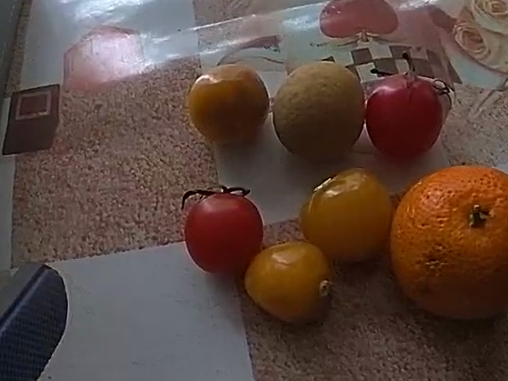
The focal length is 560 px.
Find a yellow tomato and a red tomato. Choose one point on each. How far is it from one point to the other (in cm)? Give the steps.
Yellow tomato: pixel (348, 213), depth ≈ 13.1 cm
Red tomato: pixel (223, 221), depth ≈ 13.4 cm
Gap in the image plane ≈ 3.0 cm
Depth gap = 13.4 - 13.1 = 0.3 cm
Straight-line distance = √(gap in the image plane² + depth gap²) = √(3.0² + 0.3²) = 3.0 cm
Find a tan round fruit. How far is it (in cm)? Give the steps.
Pixel: (318, 110)
Opposite edges: (318, 62), (318, 159)
Size in pixels = 159 - 62 = 97 px
Real size ≈ 2.6 cm
Depth = focal length × real size / size in pixels = 560 × 2.6 / 97 = 15.0 cm
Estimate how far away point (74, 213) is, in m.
0.154
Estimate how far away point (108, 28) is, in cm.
19.4
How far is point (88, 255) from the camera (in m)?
0.146
